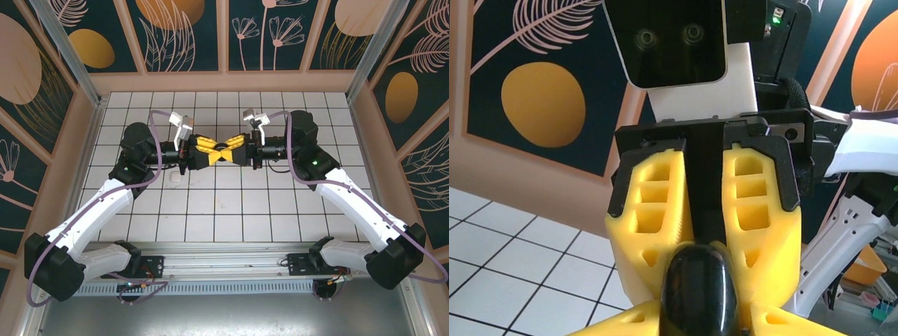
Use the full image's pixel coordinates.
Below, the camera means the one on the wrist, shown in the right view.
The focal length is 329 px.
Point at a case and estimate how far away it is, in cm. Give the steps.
Location: (699, 307)
Opposite edges: (659, 324), (738, 318)
Size in the image = sqrt((738 - 659)**2 + (324 - 318)**2) = 79 px
Physical size ~ 1.9 cm
Distance = focal length * physical size / size in the image = 329 * 1.9 / 79 = 7.9 cm
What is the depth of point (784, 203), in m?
0.107
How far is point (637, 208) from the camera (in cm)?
11.3
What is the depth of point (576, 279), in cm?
59.6
